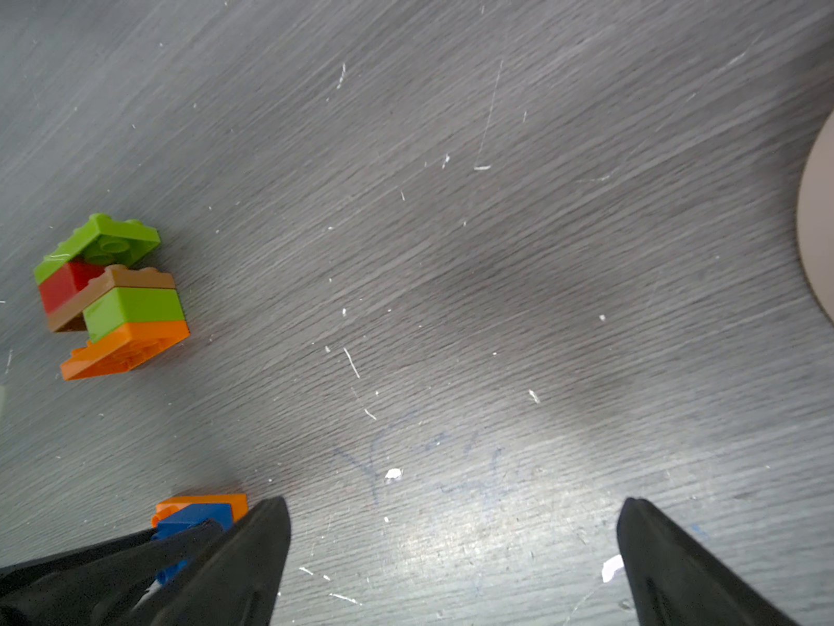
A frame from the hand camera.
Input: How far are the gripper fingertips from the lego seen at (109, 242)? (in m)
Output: Approximately 0.25 m.
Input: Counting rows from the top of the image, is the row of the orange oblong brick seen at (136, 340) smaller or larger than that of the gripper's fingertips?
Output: Smaller.
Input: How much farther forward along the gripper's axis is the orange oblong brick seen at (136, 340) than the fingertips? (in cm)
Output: Approximately 10 cm.
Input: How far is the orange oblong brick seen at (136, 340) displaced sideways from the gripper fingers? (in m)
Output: 0.18 m to the left.
